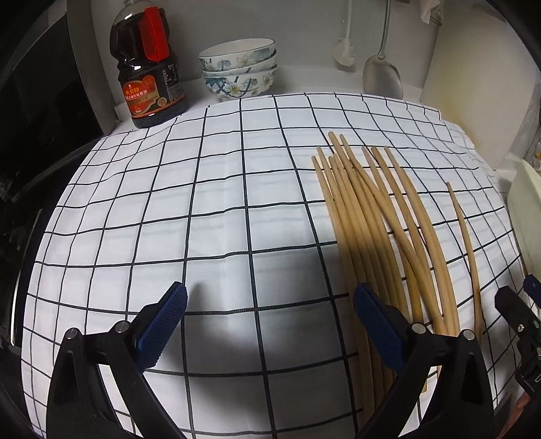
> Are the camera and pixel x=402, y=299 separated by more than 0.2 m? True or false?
False
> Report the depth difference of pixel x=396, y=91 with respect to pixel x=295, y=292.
0.143 m behind.
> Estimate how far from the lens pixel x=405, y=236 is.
Somewhere near 0.140 m.
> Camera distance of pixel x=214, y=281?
Roughly 0.127 m from the viewpoint.
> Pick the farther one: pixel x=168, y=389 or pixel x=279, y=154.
Pixel x=279, y=154, it's more distant.
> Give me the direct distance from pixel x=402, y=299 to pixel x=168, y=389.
I'd say 0.161 m.
